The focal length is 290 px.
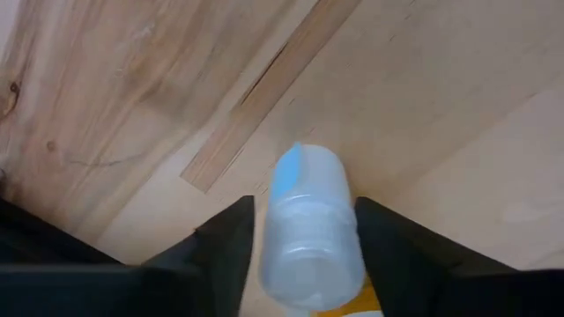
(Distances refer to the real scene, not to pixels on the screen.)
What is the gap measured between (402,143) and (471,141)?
3.0cm

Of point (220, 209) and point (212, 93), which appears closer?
point (212, 93)

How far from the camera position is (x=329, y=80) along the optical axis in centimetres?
11.6

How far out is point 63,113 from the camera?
131 millimetres

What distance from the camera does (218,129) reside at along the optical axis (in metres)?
0.130

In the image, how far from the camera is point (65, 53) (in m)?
0.117

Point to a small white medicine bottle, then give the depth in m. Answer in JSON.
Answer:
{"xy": [307, 224], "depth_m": 0.091}

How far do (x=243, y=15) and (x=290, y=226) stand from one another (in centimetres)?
7.9

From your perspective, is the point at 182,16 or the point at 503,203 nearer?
the point at 182,16

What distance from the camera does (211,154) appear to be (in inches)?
5.40

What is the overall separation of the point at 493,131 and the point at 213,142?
125 millimetres

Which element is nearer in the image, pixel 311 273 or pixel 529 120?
pixel 311 273

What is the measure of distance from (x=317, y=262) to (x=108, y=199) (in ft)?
0.418

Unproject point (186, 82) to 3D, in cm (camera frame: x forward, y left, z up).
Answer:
(12.0, 4.1, 3.3)

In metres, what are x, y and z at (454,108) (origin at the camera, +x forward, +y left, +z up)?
(0.119, -0.072, 0.022)

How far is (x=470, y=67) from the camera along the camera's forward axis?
0.362ft

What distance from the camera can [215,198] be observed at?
150 millimetres

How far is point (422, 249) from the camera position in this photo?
0.065 metres
